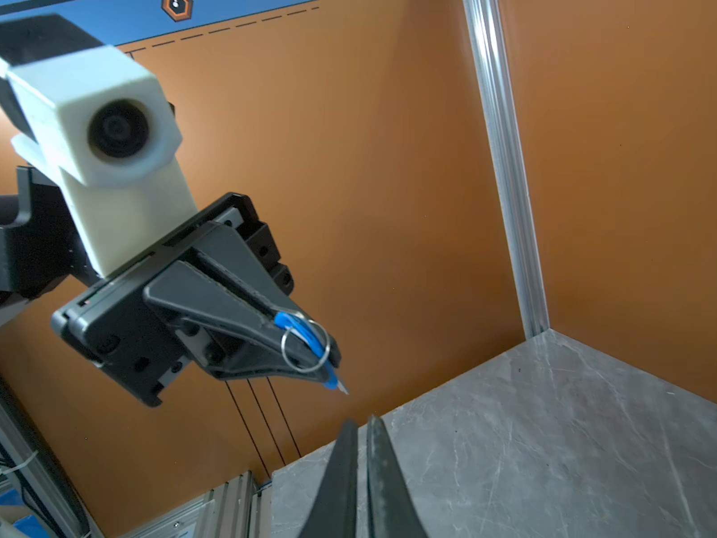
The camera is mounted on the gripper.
Query: which is deeper point <712, 172> or point <109, 95>
Answer in JSON.
Result: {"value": "point <712, 172>"}
Query: Which is closer to where the photo was taken from, point <45, 210> or point <426, 146>? Answer in JSON.
Result: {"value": "point <45, 210>"}
Query: hey which is further back, point <518, 258> or point <146, 124>
Answer in JSON.
Result: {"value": "point <518, 258>"}
Query: In the actual world, point <426, 146> is how far from point <146, 124> in mm? Answer in JSON.
Result: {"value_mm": 585}
Query: At what distance from the camera does point <403, 280> appear in mm? Answer in JSON.
Result: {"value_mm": 651}
Query: Point <518, 258> and point <403, 280>: distance in mm? Answer in JSON.
Result: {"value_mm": 286}
